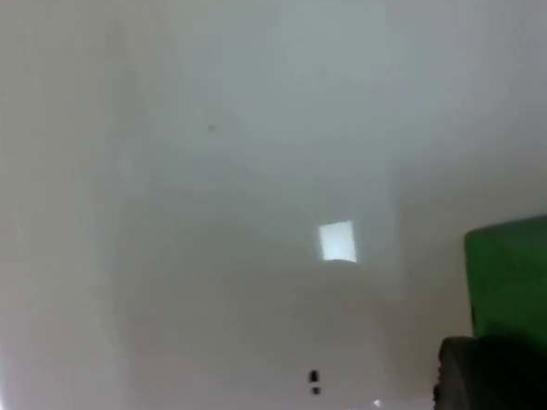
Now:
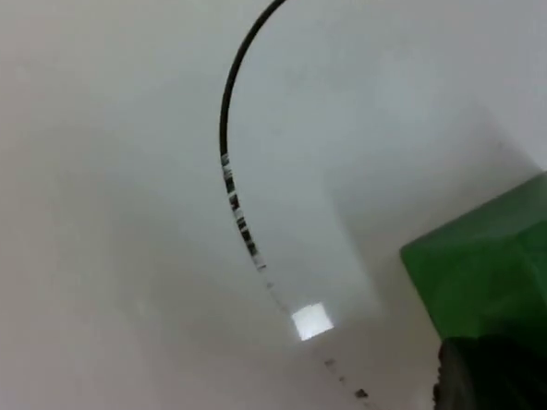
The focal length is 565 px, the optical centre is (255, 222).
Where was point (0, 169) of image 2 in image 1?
out of view
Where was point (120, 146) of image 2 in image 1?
out of view
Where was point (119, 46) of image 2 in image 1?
out of view
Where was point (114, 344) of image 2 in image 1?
out of view
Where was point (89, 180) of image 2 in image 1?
out of view
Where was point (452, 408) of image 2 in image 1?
on the gripper
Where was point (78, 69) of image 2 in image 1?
out of view
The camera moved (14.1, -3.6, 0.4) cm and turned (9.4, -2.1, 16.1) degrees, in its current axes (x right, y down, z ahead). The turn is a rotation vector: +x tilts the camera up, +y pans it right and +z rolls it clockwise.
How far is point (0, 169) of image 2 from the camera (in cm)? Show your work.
Match in image 1: out of view, so can't triangulate
Depth by eye ≈ 14.1 cm
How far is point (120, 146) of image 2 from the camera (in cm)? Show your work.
Match in image 1: out of view, so can't triangulate
Depth by eye ≈ 14.7 cm
